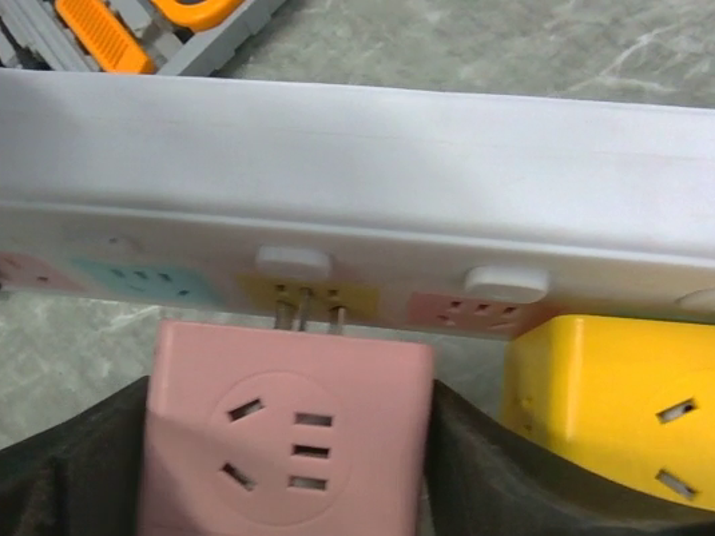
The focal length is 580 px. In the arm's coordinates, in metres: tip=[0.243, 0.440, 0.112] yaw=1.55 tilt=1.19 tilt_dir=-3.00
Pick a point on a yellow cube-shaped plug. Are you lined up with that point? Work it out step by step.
Yellow cube-shaped plug: at (695, 416)
Going straight down, the gripper lands at: (288, 390)
Offset right in the picture ≈ 0.086 m
Offset up in the picture ≈ -0.012 m
Picture right, in the arm's axes = (cos(yaw), sin(yaw)) = (cos(1.55), sin(1.55)) = (0.021, 1.000)
Picture up, in the arm's axes = (-sin(yaw), cos(yaw)) = (-1.000, 0.021)
Move = offset right × picture right + offset up × picture up = 0.086 × (0.021, 1.000) + (-0.012) × (-1.000, 0.021) = (0.014, 0.086) m
New position = tip + move = (0.243, 0.440) + (0.014, 0.086) = (0.257, 0.526) m
Distance to move = √(0.014² + 0.086²) = 0.087 m
Lined up (within 0.02 m)? 0.087 ≥ 0.02, so no
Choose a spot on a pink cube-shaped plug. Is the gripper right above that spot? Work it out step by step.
Pink cube-shaped plug: at (281, 475)
Going straight down, the gripper lands at: (288, 390)
Offset right in the picture ≈ 0.011 m
Offset up in the picture ≈ -0.022 m
Picture right, in the arm's axes = (cos(yaw), sin(yaw)) = (cos(1.55), sin(1.55)) = (0.021, 1.000)
Picture up, in the arm's axes = (-sin(yaw), cos(yaw)) = (-1.000, 0.021)
Move = offset right × picture right + offset up × picture up = 0.011 × (0.021, 1.000) + (-0.022) × (-1.000, 0.021) = (0.022, 0.011) m
New position = tip + move = (0.243, 0.440) + (0.022, 0.011) = (0.265, 0.451) m
Distance to move = √(0.022² + 0.011²) = 0.025 m
Lined up (within 0.02 m)? 0.025 ≥ 0.02, so no
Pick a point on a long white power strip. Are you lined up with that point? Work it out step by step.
Long white power strip: at (402, 174)
Going straight down, the gripper lands at: (288, 390)
Offset right in the picture ≈ 0.043 m
Offset up in the picture ≈ 0.026 m
Picture right, in the arm's axes = (cos(yaw), sin(yaw)) = (cos(1.55), sin(1.55)) = (0.021, 1.000)
Picture up, in the arm's axes = (-sin(yaw), cos(yaw)) = (-1.000, 0.021)
Move = offset right × picture right + offset up × picture up = 0.043 × (0.021, 1.000) + 0.026 × (-1.000, 0.021) = (-0.025, 0.044) m
New position = tip + move = (0.243, 0.440) + (-0.025, 0.044) = (0.218, 0.484) m
Distance to move = √((-0.025)² + 0.044²) = 0.051 m
Lined up (within 0.02 m)? 0.051 ≥ 0.02, so no
